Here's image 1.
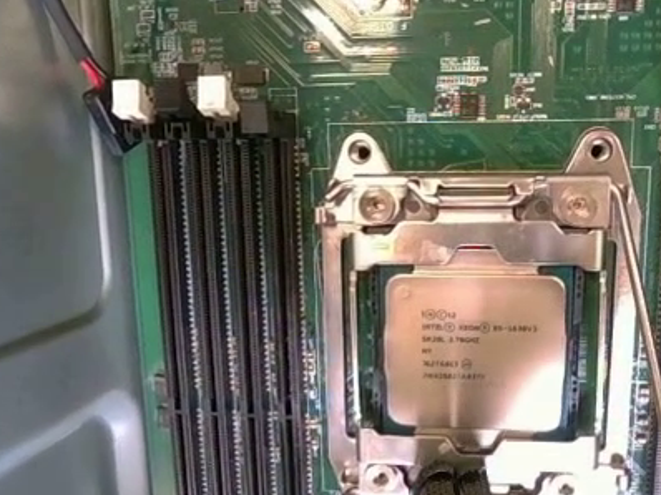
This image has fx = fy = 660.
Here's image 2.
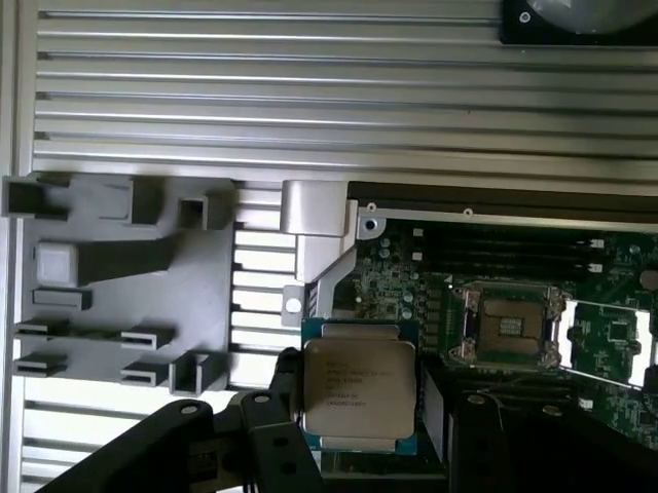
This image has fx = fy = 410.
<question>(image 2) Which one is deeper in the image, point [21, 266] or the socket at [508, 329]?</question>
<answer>point [21, 266]</answer>
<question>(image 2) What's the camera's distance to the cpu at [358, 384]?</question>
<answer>13.9 centimeters</answer>
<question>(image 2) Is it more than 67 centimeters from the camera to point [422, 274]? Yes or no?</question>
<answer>no</answer>
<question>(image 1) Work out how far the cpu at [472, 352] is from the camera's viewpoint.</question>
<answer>15.1 centimeters</answer>
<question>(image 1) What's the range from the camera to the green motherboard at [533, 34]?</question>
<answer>14.7 centimeters</answer>
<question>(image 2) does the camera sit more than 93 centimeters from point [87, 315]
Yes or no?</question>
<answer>no</answer>
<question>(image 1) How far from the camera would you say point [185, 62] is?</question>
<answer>16.8 centimeters</answer>
